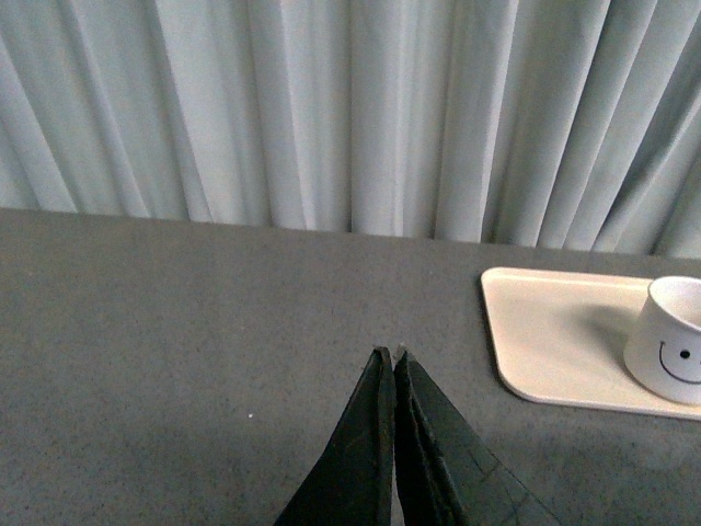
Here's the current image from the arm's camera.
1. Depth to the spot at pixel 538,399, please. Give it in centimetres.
~39.8 centimetres
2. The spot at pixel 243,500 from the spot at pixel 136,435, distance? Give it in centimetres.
~11.5 centimetres
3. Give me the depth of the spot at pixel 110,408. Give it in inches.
~15.2 inches
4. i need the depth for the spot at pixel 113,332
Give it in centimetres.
~47.8 centimetres
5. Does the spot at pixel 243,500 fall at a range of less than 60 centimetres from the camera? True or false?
True
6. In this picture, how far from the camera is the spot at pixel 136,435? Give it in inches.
~14.2 inches
